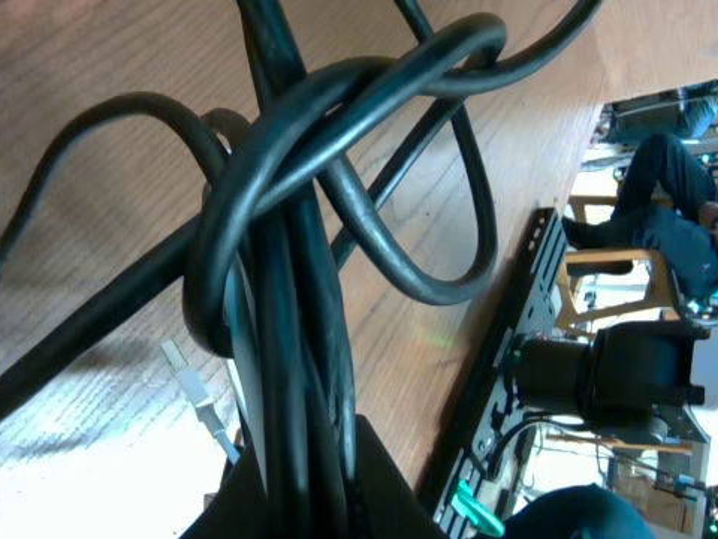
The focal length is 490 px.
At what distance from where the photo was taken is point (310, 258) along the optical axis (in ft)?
0.224

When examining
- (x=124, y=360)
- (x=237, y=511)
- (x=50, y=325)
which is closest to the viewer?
(x=237, y=511)

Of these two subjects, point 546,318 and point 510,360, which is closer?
point 510,360

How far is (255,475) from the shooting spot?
67 mm

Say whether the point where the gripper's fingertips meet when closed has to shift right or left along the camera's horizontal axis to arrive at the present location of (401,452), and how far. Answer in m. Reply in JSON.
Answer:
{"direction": "right", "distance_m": 0.041}

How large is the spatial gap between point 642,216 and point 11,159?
6.128 ft

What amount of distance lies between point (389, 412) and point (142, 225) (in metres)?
0.230

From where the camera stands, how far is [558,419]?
0.442 m

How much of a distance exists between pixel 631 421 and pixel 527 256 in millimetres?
202

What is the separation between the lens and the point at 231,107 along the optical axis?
261 millimetres

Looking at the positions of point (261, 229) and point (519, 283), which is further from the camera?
point (519, 283)

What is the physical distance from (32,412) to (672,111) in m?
2.777

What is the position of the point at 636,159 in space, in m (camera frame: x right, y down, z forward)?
(0.992, -0.396, 1.827)

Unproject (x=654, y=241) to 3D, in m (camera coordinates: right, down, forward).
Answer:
(0.961, -0.091, 1.667)

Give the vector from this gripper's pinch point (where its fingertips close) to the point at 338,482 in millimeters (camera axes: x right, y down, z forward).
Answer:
(7, -6, -31)

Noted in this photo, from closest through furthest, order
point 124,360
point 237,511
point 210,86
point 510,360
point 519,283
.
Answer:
point 237,511
point 124,360
point 210,86
point 510,360
point 519,283

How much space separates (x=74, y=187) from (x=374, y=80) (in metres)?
0.177

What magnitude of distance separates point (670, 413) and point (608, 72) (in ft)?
2.076

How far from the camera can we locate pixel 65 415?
0.194 metres

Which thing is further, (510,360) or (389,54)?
(510,360)

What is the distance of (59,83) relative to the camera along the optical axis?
0.636 ft

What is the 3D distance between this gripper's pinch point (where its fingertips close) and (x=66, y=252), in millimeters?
158

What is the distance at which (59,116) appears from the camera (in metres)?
0.194

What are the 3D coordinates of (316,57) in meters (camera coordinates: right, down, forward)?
(-0.028, -0.137, 0.311)

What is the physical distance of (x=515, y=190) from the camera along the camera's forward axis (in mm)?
542

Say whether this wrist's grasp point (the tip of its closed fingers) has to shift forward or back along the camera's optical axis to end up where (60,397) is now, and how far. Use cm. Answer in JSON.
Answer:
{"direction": "forward", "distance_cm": 9.8}

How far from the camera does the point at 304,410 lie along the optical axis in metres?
0.063
